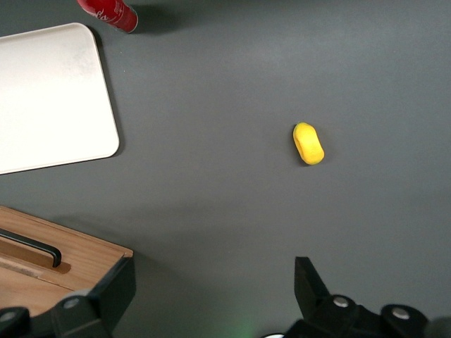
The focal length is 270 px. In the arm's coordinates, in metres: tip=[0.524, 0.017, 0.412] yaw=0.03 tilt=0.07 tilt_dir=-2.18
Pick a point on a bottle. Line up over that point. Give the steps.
Bottle: pixel (113, 12)
Where the gripper would land: (233, 157)
Error right in the image ≈ -0.187 m
Error up in the image ≈ 0.253 m
Image right, in the arm's axes = (cos(yaw), sin(yaw)) = (cos(0.03), sin(0.03)) = (1.000, 0.030)
Image up, in the arm's axes = (-sin(yaw), cos(yaw)) = (-0.030, 1.000)
Move = error right × image right + error up × image up = -0.187 × (1.000, 0.030) + 0.253 × (-0.030, 1.000) = (-0.195, 0.247) m
Target = tip + move = (0.524, 0.017) + (-0.195, 0.247) = (0.329, 0.264) m
Length of the move = √((-0.195)² + 0.247²) = 0.315 m
Already lined up (within 0.02 m)? 0.315 ≥ 0.02, so no
